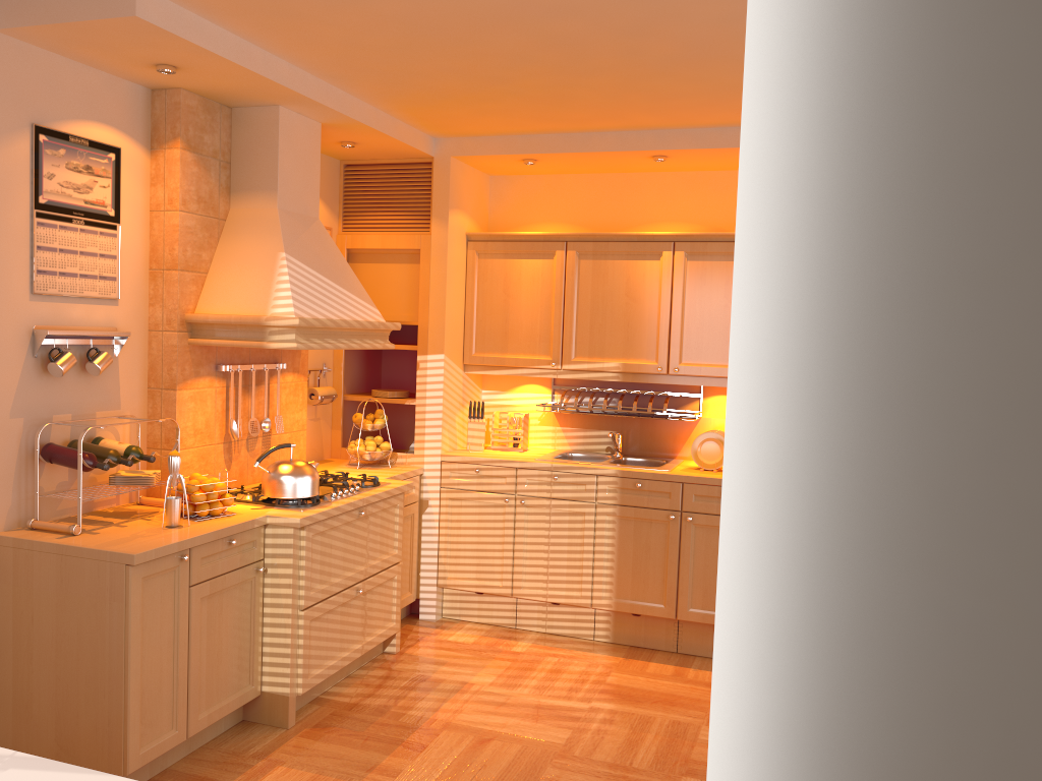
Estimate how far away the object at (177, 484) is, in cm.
335.5
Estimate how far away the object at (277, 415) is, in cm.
440.5
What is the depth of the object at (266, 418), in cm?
431.1
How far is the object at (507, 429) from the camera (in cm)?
534.8
